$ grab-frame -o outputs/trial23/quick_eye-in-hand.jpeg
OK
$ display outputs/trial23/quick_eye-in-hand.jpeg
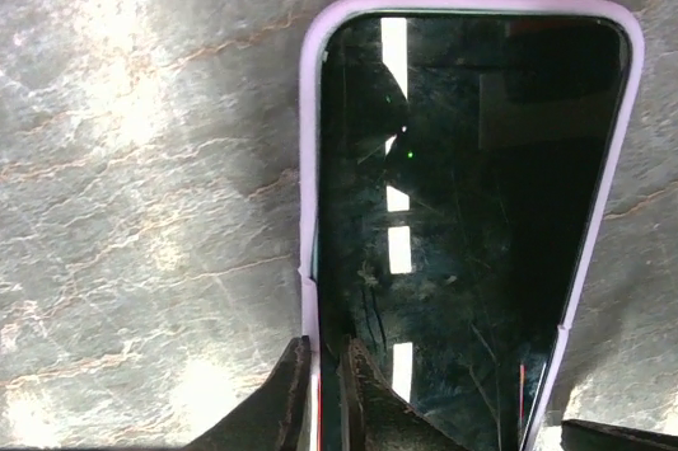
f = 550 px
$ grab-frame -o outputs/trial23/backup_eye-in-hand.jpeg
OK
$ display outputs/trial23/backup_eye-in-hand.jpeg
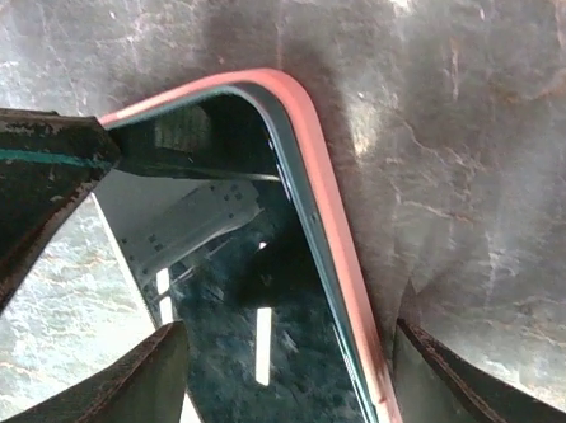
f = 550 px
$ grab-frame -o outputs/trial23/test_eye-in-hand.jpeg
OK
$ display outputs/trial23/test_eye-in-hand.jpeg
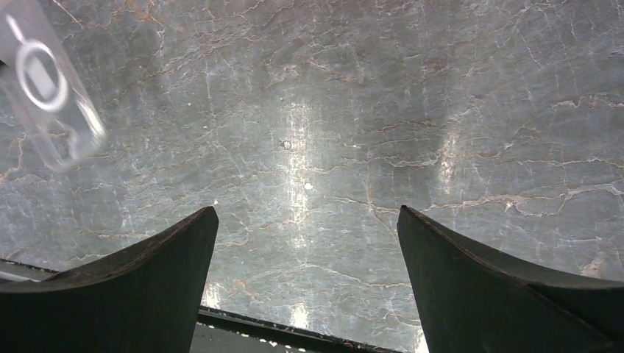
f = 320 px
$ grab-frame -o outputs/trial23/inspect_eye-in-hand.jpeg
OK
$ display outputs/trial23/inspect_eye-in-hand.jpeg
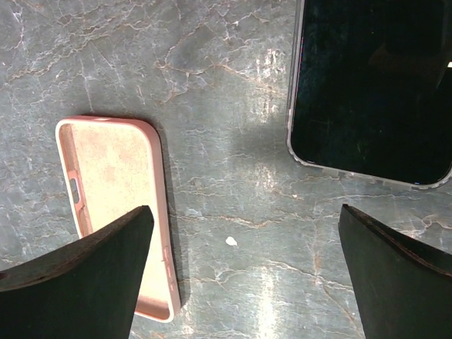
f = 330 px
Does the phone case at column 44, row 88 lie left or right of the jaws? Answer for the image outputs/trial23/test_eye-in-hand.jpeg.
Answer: Left.
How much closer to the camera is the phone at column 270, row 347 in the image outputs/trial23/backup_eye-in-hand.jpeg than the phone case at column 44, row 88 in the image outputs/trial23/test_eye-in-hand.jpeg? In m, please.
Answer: 0.186m.
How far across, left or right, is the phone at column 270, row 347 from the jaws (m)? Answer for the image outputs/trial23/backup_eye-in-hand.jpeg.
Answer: Left 0.006m.
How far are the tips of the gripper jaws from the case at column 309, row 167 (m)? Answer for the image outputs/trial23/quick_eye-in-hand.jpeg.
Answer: Roughly 0.050m.
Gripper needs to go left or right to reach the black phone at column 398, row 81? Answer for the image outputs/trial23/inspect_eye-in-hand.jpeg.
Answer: Right.
